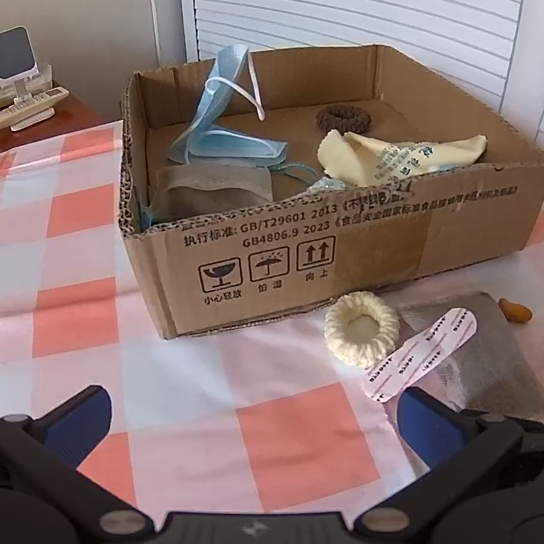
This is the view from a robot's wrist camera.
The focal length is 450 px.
> If the brown scrunchie seen at column 347, row 118 and the blue face mask were both pushed leftward across the camera's view, which of the brown scrunchie seen at column 347, row 118 or the blue face mask would be in the lead?
1. the brown scrunchie
2. the blue face mask
2
> A crop window starts centred on the image; to move it farther from the cream scrunchie seen at column 354, row 305, should it slide left or right?
1. right
2. left
2
> If I poke the left side of the cream scrunchie seen at column 354, row 305, as seen in the image, does it move closer to the blue face mask?
1. no
2. yes
1
> When a scanner sweeps this picture from top to bottom, does it reach the blue face mask earlier than the cream scrunchie seen at column 354, row 305?
1. yes
2. no
1
